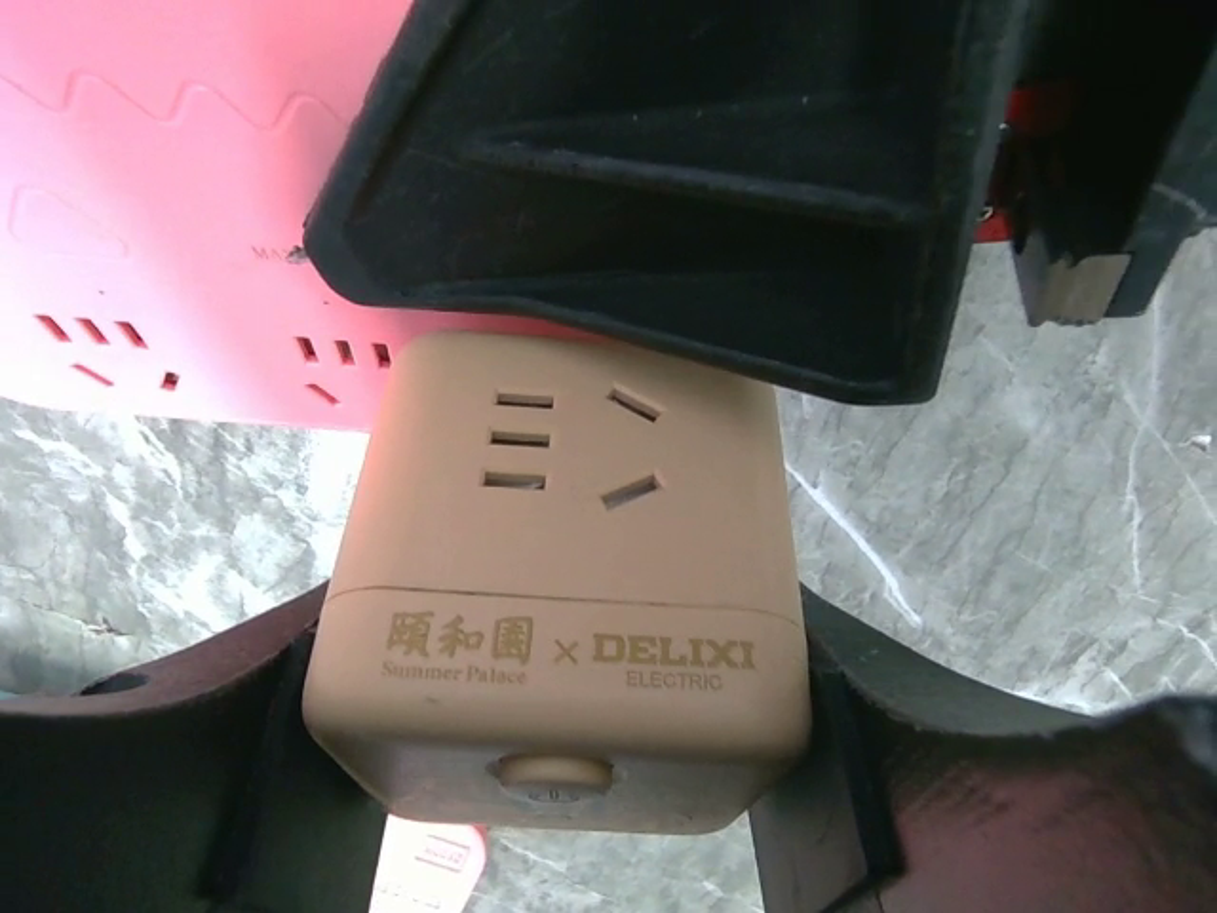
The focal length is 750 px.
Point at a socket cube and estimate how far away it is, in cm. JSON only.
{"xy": [569, 535], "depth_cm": 9.1}
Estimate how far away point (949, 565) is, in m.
0.201
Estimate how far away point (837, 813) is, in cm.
7.7
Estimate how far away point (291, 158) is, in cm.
9.1
